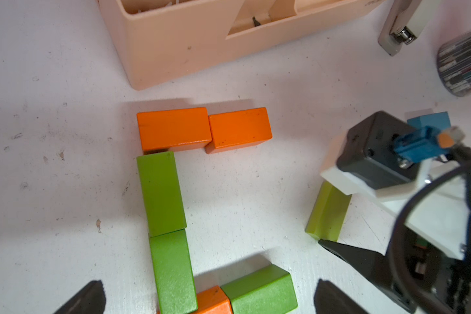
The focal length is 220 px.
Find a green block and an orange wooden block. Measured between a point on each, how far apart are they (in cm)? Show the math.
Green block: pixel (261, 294), depth: about 18.4 cm
Orange wooden block: pixel (239, 129), depth: about 19.3 cm
Offset across the image: about 13.3 cm
Depth offset = 19.3 - 18.4 = 0.9 cm
Total distance = sqrt(offset across the image^2 + depth offset^2) = sqrt(13.3^2 + 0.9^2) = 13.3 cm
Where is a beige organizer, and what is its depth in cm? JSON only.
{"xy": [172, 40], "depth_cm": 15.0}
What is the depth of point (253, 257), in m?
0.215
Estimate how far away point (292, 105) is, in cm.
24.5
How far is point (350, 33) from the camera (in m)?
0.282
